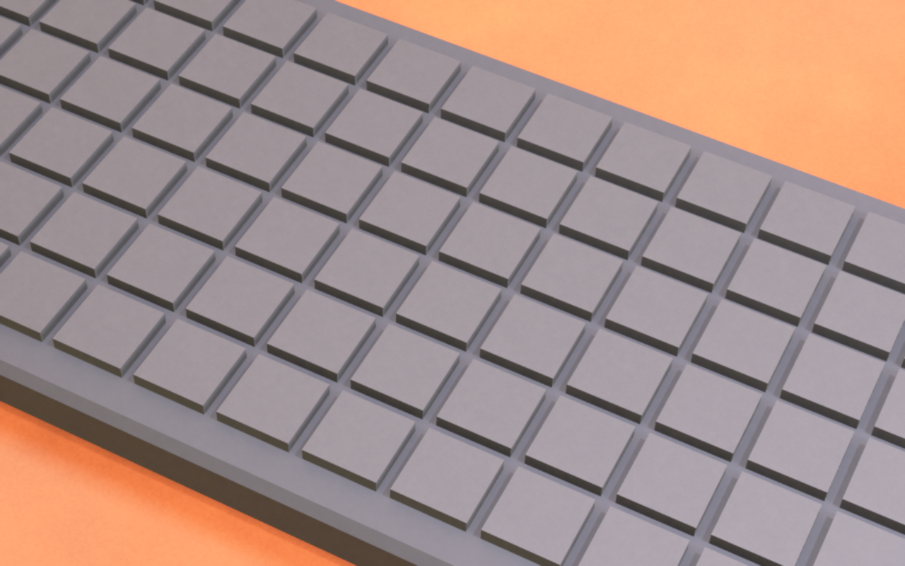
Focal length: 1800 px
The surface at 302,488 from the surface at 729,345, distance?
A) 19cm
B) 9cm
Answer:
B)
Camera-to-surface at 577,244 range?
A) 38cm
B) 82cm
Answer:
A)
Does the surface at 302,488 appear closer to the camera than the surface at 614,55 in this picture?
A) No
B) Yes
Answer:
B)
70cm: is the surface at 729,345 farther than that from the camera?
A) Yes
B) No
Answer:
B)
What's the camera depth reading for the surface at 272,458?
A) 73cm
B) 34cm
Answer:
B)
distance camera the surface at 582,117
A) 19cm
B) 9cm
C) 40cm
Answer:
C)
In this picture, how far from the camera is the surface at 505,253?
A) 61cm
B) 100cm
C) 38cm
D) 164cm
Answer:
C)
